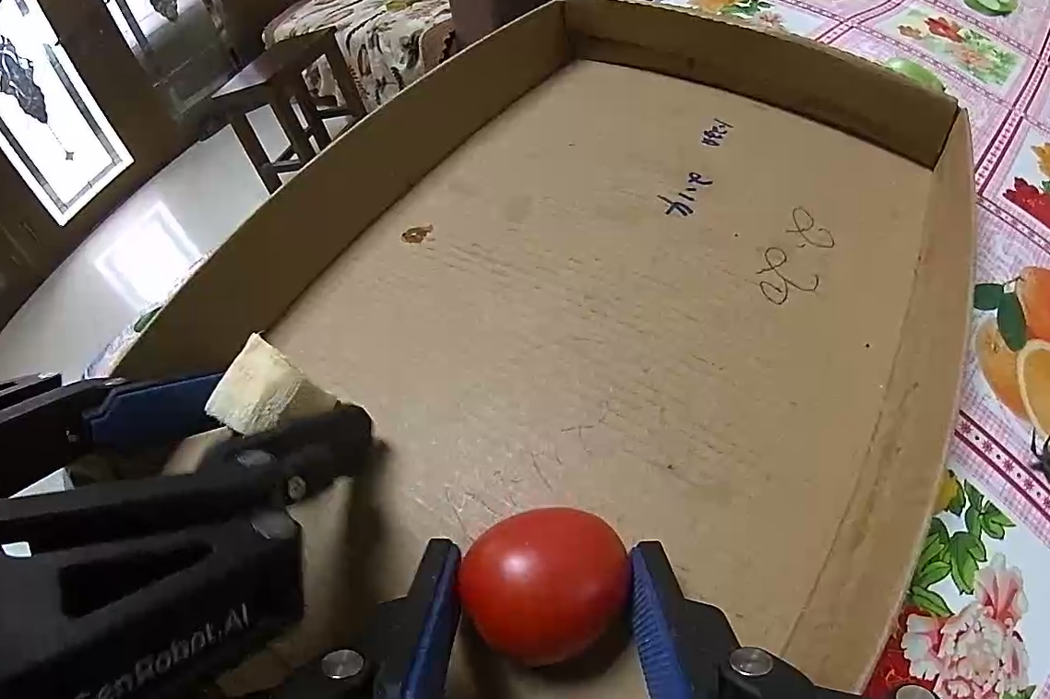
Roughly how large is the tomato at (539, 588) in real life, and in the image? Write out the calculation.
Real size ≈ 3.5 cm
Endpoints: (474, 627), (621, 541)
Size in the image = √((621 − 474)² + (627 − 541)²) = 170 px
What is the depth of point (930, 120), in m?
0.18
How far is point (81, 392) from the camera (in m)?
0.12
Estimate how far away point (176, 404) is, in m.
0.14
